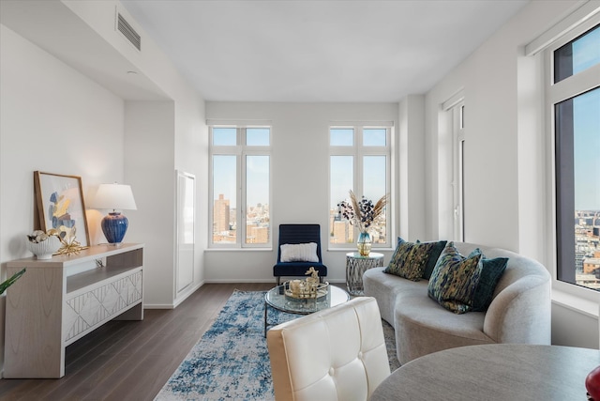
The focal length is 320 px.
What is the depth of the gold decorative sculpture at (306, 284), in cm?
268.0
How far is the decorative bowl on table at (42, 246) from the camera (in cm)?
230.7
